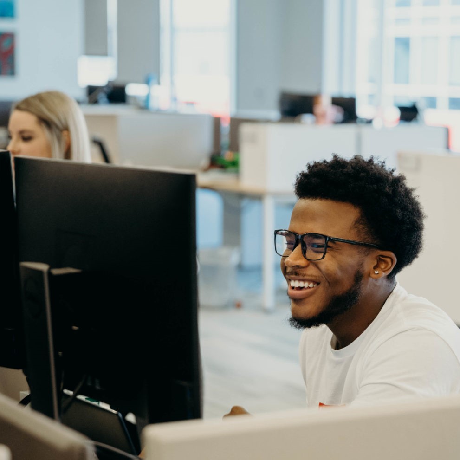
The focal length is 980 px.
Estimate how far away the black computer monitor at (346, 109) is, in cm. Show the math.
Edges: (344, 96), (344, 122)
Real span ~ 18.3 cm
Span in the image = 122 - 96 = 26 px
Distance = focal length * real span / span in the image = 980 * 18.3 / 26 = 689.8 cm
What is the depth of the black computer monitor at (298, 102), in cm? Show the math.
Edges: (279, 96), (317, 96)
Real span ~ 27.0 cm
Span in the image = 317 - 279 = 38 px
Distance = focal length * real span / span in the image = 980 * 27.0 / 38 = 696.3 cm
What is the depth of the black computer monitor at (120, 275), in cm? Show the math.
Edges: (130, 167), (139, 427)
Real span ~ 33.1 cm
Span in the image = sqrt((139 - 130)**2 + (427 - 167)**2) = 260 px
Distance = focal length * real span / span in the image = 980 * 33.1 / 260 = 124.8 cm
